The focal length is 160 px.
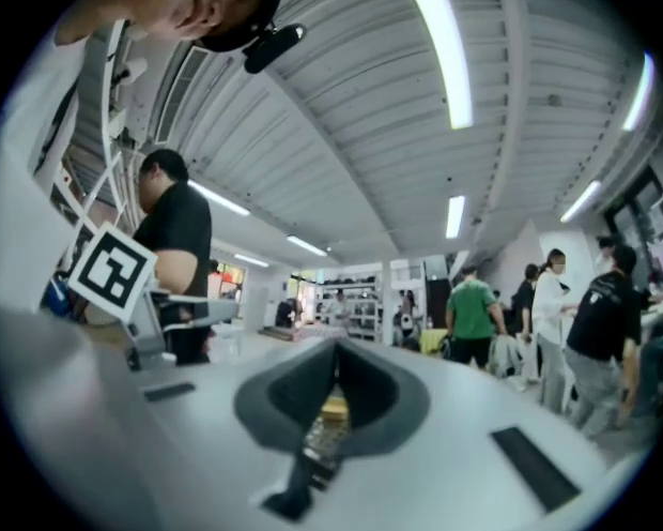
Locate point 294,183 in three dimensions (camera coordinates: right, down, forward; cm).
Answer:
(-56.4, -122.8, 221.8)

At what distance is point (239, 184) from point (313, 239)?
2168mm

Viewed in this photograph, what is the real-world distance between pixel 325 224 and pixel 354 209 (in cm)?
78.1

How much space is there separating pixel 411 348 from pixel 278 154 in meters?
2.705

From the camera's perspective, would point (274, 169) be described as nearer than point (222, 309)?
No

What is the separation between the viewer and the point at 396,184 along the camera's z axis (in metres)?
2.068

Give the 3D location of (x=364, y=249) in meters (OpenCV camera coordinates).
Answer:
(0.912, -0.434, 4.388)

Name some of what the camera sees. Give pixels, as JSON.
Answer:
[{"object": "tan container", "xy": [334, 407]}]

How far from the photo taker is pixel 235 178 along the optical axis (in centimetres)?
207.9

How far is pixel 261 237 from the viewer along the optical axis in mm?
3898

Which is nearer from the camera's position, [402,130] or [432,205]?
[402,130]

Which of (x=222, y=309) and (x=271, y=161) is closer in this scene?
(x=222, y=309)

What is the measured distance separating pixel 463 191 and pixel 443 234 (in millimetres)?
1522

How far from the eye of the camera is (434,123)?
1115 mm

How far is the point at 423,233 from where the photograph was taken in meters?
3.291

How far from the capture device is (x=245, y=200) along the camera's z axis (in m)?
2.613

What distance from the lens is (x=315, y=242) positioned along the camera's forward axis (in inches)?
164.39

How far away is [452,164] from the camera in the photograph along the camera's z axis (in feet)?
5.008
